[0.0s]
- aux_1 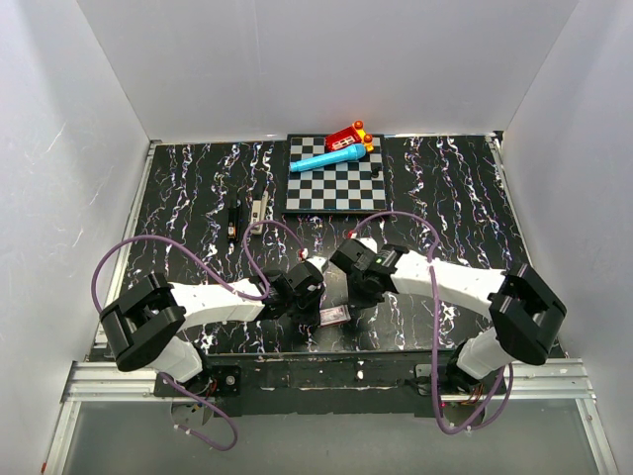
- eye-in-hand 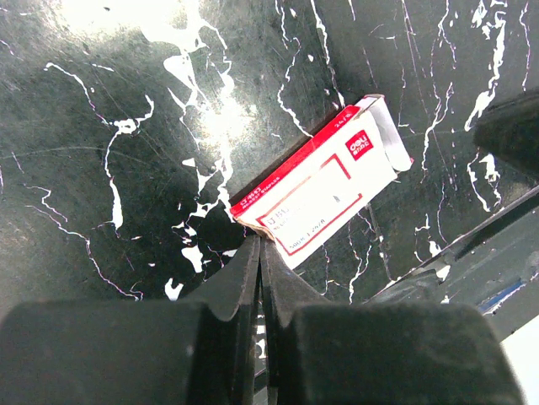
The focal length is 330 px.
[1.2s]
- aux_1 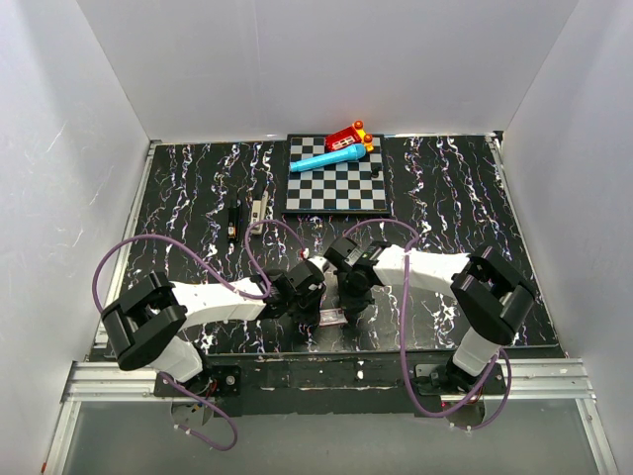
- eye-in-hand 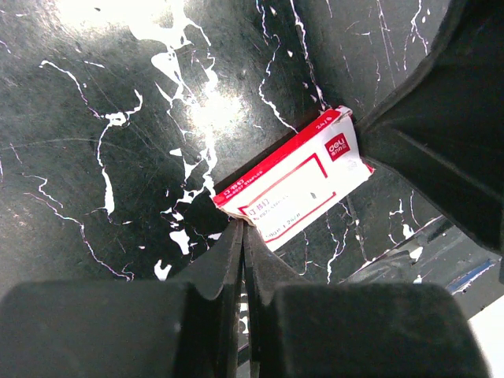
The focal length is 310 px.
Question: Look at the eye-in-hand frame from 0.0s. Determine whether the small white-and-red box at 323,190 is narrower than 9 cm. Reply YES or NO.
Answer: YES.

